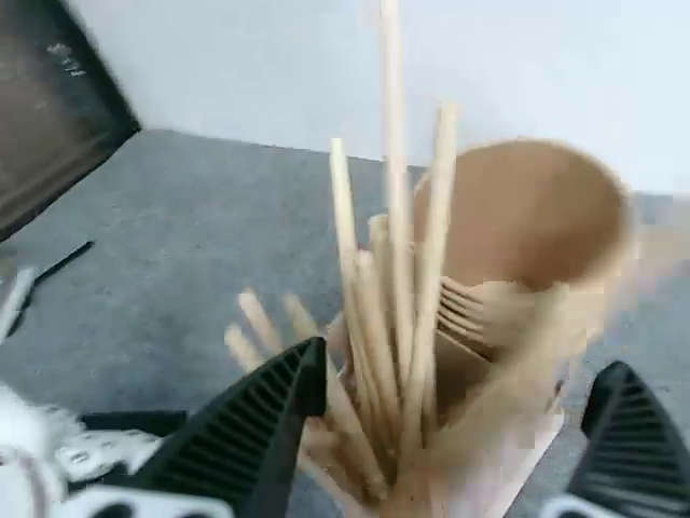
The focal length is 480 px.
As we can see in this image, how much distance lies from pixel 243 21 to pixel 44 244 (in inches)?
12.74

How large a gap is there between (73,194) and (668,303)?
0.629 meters

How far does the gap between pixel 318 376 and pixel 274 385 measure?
1.4cm

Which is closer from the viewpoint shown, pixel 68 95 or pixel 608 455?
pixel 608 455

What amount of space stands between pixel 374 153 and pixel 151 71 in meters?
0.302

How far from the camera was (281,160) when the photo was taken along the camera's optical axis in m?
0.551

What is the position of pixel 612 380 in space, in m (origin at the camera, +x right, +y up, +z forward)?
(0.054, -0.025, 0.103)

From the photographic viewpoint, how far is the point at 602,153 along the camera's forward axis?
39.3 cm

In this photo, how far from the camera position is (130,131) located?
675 millimetres

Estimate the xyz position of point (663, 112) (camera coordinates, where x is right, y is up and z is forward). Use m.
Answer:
(0.218, 0.105, 0.348)

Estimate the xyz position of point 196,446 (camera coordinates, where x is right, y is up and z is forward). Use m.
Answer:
(-0.028, -0.033, 0.086)

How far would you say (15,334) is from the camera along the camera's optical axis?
1.467ft

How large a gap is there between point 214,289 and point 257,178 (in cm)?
15.6

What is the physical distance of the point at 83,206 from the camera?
0.574m

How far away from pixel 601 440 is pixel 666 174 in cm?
36.6

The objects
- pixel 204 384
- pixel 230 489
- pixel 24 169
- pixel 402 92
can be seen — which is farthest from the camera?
pixel 24 169

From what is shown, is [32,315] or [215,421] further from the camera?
[32,315]

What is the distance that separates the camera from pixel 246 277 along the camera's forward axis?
0.434 m

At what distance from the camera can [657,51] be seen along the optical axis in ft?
1.058

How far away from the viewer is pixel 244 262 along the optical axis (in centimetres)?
44.8

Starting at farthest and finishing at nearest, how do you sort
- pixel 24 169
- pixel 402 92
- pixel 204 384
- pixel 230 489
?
pixel 24 169 → pixel 402 92 → pixel 204 384 → pixel 230 489

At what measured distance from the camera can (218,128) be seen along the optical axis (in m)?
0.607

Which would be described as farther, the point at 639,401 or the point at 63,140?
the point at 63,140
